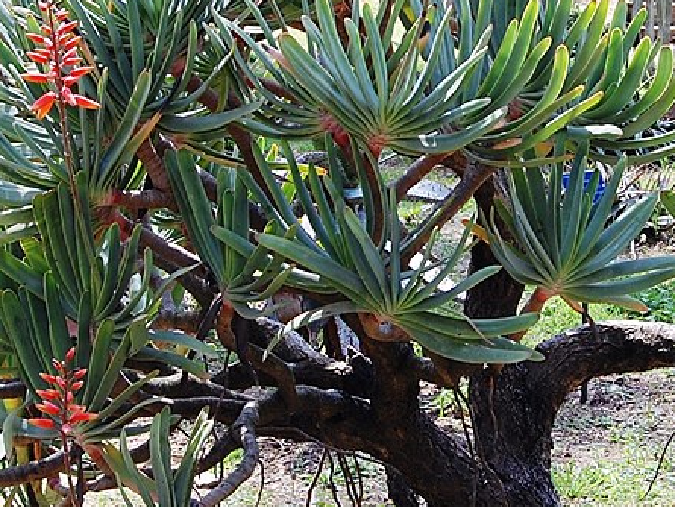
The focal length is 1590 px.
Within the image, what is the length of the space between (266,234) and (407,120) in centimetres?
28

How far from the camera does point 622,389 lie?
5896mm

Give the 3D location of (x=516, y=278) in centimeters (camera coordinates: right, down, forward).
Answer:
(30, 4, 262)

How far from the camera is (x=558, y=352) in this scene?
338 centimetres

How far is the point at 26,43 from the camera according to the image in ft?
8.34

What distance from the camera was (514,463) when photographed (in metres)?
3.42

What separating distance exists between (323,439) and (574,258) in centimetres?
75

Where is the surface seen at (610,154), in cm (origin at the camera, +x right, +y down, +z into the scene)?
(47, -17, 272)

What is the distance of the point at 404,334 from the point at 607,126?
0.48 metres

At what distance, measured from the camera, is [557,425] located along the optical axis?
5.43 metres

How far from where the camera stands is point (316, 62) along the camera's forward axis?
2.33m

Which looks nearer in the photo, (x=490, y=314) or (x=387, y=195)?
(x=387, y=195)

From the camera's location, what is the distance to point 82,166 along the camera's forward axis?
96.4 inches

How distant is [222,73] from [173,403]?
0.60 metres

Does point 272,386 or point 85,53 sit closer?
point 85,53

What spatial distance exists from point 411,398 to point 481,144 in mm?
775

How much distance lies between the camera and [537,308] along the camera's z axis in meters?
2.83

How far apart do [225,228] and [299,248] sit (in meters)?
0.24

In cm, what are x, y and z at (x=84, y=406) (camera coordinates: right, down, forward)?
(-39, 23, 250)

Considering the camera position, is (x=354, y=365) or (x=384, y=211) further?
(x=354, y=365)

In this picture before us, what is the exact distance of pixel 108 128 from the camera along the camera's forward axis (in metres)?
2.47
